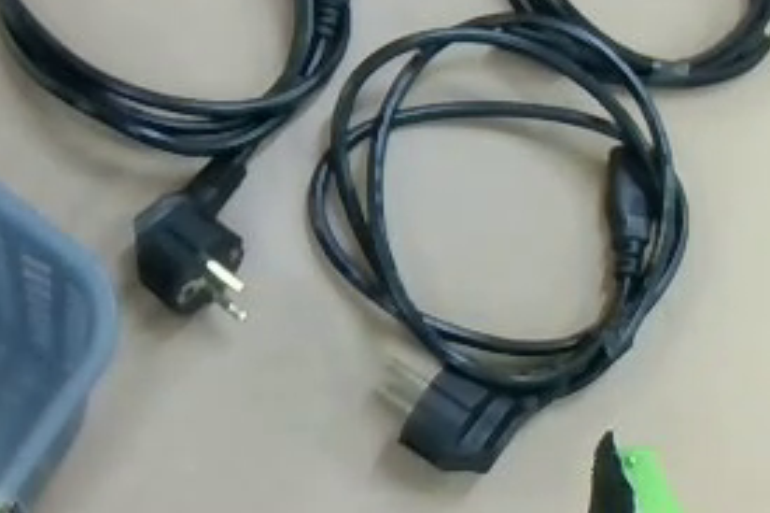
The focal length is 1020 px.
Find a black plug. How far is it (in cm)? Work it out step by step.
Pixel: (191, 259)
Opposite edges: (188, 186), (190, 313)
Size in the image = sqrt((190 - 188)**2 + (313 - 186)**2) = 127 px
True size ~ 4.8 cm
Distance = focal length * true size / size in the image = 1020 * 4.8 / 127 = 38.6 cm
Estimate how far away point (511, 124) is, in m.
0.438
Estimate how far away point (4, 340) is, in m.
0.364
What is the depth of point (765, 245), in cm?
44.7
